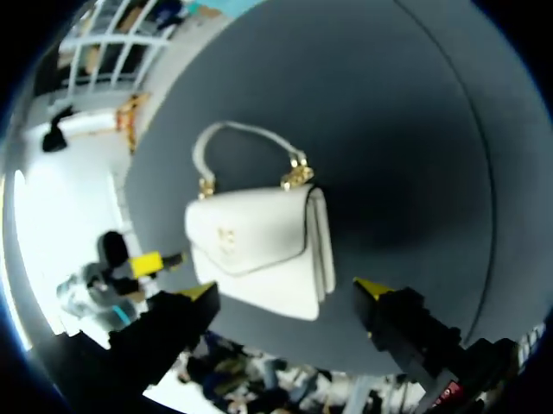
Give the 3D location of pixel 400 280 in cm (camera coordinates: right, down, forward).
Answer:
(12.7, 7.2, 16.5)

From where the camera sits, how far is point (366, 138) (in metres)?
0.150

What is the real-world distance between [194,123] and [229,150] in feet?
0.346

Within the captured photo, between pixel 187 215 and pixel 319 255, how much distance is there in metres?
0.193

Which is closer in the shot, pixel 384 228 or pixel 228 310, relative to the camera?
pixel 384 228

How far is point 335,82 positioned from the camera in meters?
0.146

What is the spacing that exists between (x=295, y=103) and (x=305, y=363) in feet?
1.504

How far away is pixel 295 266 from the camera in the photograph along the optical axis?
15.9 centimetres

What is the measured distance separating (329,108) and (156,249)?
66.7 centimetres

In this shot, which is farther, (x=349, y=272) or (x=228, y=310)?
(x=228, y=310)

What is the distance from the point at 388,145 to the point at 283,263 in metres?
0.146

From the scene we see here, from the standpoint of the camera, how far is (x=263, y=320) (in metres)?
0.311

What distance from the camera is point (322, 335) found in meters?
0.245

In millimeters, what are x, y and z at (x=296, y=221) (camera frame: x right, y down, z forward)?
(9, 5, 147)

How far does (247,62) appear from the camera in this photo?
0.602ft

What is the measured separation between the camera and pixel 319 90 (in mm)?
157

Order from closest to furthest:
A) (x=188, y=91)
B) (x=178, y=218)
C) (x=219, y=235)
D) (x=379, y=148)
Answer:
(x=379, y=148), (x=219, y=235), (x=188, y=91), (x=178, y=218)

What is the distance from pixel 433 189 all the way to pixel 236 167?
0.233 meters

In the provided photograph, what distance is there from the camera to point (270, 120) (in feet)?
0.634

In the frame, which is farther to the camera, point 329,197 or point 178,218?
point 178,218

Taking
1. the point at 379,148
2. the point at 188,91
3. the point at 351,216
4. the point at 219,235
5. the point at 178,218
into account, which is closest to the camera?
the point at 379,148

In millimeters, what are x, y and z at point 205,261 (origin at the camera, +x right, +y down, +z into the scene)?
(-112, 66, 236)

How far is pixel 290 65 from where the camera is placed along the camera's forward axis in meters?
0.161
